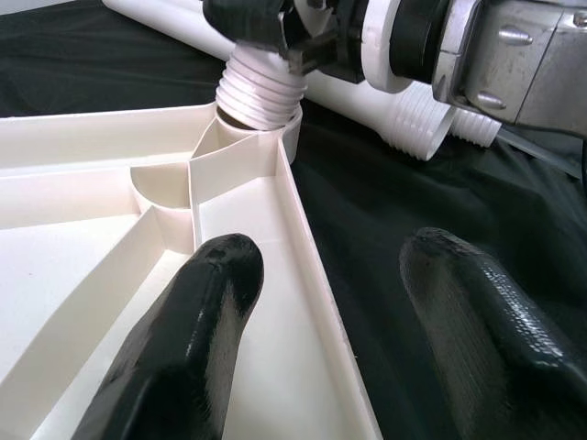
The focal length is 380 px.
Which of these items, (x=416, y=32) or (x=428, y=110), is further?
(x=428, y=110)

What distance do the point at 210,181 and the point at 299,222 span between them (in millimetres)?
66

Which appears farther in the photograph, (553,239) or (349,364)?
(553,239)

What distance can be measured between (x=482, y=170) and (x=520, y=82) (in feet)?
0.59

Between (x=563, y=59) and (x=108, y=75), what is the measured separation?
1.253ft

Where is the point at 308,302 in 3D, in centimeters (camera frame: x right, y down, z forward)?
(0.6, 4.4, 19.7)

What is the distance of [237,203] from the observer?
247 millimetres

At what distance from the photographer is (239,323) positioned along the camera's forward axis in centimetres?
8.4

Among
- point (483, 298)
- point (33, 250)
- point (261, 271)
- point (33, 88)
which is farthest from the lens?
point (33, 88)

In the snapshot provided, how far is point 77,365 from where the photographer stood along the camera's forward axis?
0.16 meters

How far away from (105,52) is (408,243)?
0.43 m

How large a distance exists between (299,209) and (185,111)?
0.11 meters

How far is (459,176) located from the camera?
0.30 meters

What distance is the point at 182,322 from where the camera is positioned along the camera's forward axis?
62 mm

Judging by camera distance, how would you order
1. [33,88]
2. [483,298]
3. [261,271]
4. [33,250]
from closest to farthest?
[483,298], [261,271], [33,250], [33,88]

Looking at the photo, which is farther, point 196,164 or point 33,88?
point 33,88

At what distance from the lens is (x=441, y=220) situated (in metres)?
0.27

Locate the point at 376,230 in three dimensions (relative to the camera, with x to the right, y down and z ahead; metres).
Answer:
(0.054, 0.007, 0.253)

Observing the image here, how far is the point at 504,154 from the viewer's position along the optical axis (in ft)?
1.08

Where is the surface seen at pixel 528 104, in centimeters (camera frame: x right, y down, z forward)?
(9.1, -4.5, 14.5)

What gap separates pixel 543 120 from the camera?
0.15 m

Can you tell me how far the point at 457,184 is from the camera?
0.29 metres

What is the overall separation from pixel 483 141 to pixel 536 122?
0.18 metres
